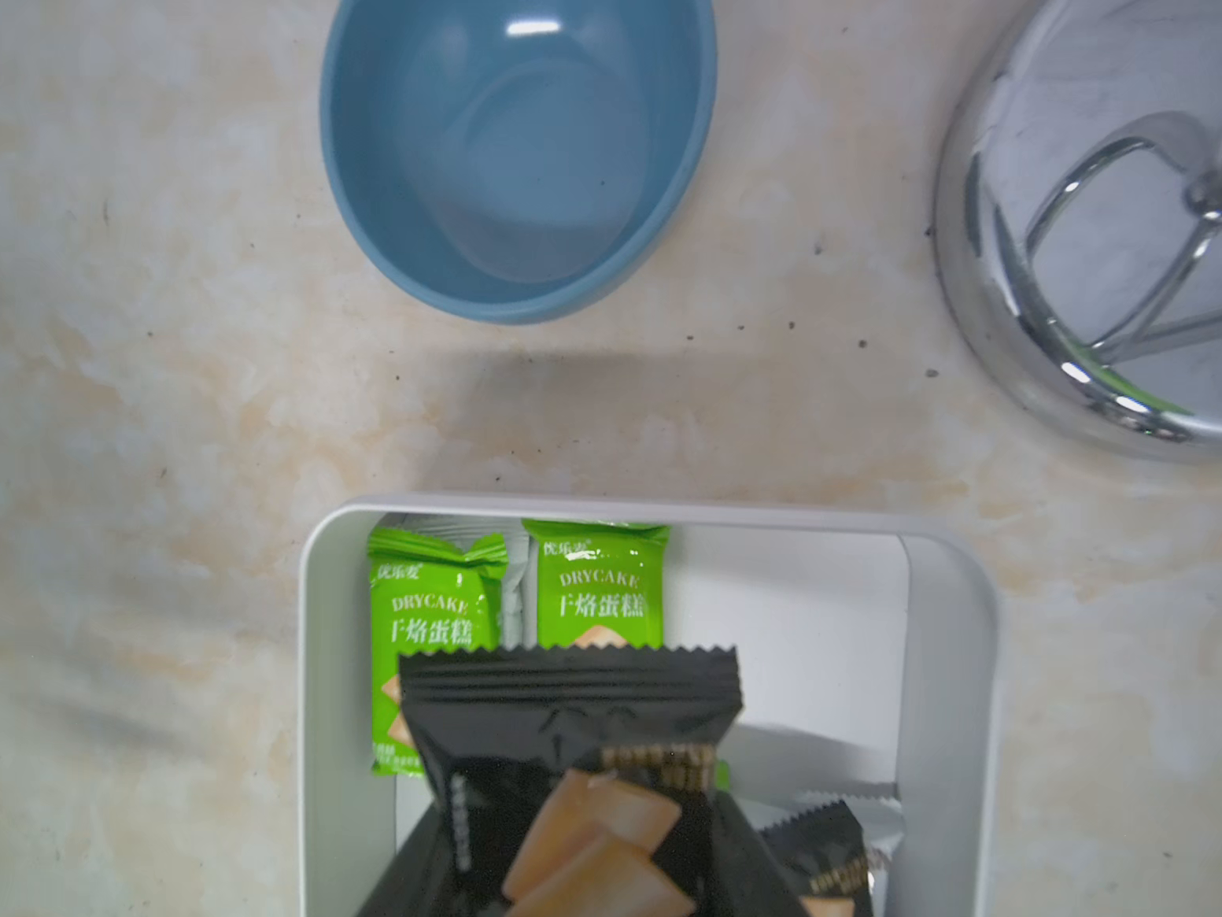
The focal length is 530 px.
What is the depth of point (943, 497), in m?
0.172
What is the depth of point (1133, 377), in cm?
14.4
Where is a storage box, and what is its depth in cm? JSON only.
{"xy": [854, 604], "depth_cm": 17.8}
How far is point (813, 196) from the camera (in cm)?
17.3
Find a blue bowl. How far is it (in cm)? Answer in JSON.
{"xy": [518, 120], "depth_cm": 18.7}
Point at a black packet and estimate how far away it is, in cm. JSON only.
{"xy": [817, 848], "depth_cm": 15.6}
